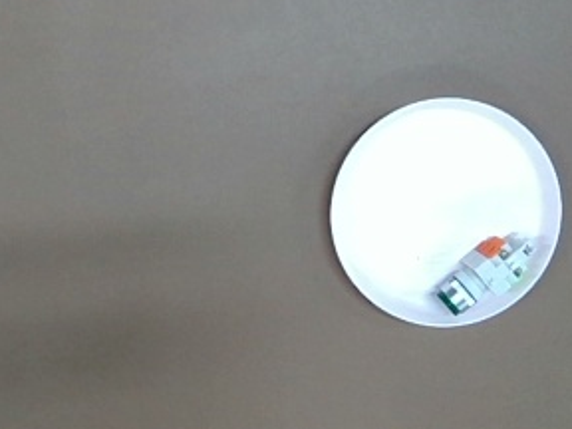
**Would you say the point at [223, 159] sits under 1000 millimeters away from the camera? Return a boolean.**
true

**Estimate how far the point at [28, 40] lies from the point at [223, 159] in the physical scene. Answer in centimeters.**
They're about 18.6 centimeters apart.

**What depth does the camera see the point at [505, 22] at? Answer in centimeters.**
Looks like 63.3 centimeters.

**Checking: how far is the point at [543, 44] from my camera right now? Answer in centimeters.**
Close to 63.8 centimeters.

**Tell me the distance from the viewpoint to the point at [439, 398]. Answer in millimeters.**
I'd say 672 millimeters.

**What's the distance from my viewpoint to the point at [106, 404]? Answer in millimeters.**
Roughly 650 millimeters from the viewpoint.

